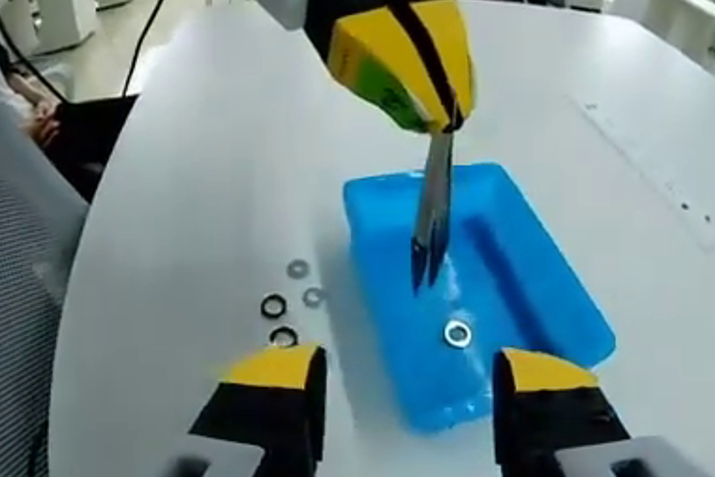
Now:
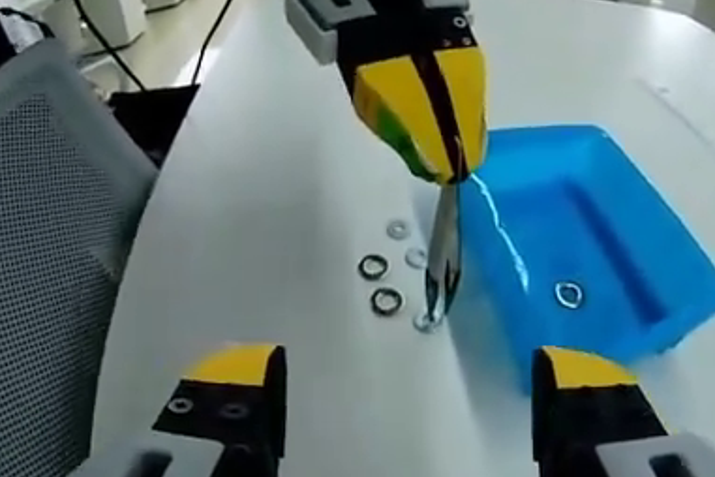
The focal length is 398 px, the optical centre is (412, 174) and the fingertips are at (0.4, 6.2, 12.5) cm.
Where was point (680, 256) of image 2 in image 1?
[569, 299]
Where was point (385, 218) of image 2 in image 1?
[286, 258]
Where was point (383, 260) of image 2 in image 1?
[283, 299]
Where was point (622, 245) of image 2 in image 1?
[518, 283]
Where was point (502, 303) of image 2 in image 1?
[386, 345]
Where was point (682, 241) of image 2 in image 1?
[570, 285]
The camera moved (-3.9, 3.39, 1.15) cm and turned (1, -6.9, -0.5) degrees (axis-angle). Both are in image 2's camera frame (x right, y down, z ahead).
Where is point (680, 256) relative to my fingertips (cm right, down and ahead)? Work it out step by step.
Same point in image 1: (569, 299)
Lens distortion: noticeable, but triangulation still works here
Without the rotation = (569, 299) rotated by (-1, 6.9, 0.5) degrees = (627, 316)
Disparity in y = 316 − 256 = 60 px
Pixels from centre = 316 − 174 = 142 px
Depth = (focal length × move down − pixels from centre × move ahead) / disparity = (398 × 3.39 − 142 × 1.15) / 60 = (1349.22 − 163.3) / 60 = 1185.92 / 60 = 19.8 cm
Right of the camera ≈ 16.3 cm
Down from the camera ≈ 5.0 cm
From the fingertips = (right, down, depth) − fingertips = (16.3, 5.0, 19.8) − (0.4, 6.2, 12.5) = (15.9, -1.2, 7.3) cm
Between the fingers? no
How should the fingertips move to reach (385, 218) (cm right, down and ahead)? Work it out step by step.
Same point in image 1: (286, 258)
Lens distortion: too large to triangulate
Estimated depth ≈ 27.2 cm
Right of the camera = (x − centre x) × depth / focal length = (385 − 412) × 27.2 / 398 = -1.8 cm
Down from the camera = (y − centre y) × depth / focal length = (218 − 174) × 27.2 / 398 = 3.0 cm
From the fingertips = (right, down, depth) − fingertips = (-1.8, 3.0, 27.2) − (0.4, 6.2, 12.5) = (-2.2, -3.2, 14.7) cm
Between the fingers? no
